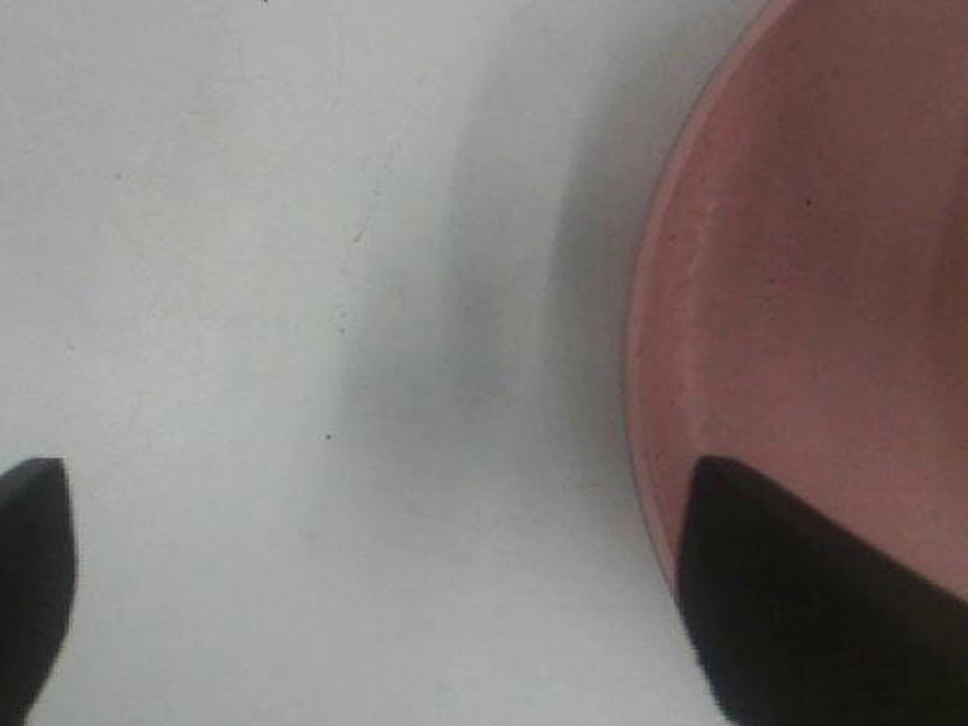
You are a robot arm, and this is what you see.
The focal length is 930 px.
What's the along-axis gap between the gripper tips and the pink plate at (820, 246)? Report lengths in inches. 3.5 in
how much left or right till im lined up with the pink plate at (820, 246)
Report lengths in inches. right by 3.9 in
What vertical offset, in the gripper frame, lies between the pink plate at (820, 246) and the gripper's approach axis? Report lengths in inches. up by 0.3 in
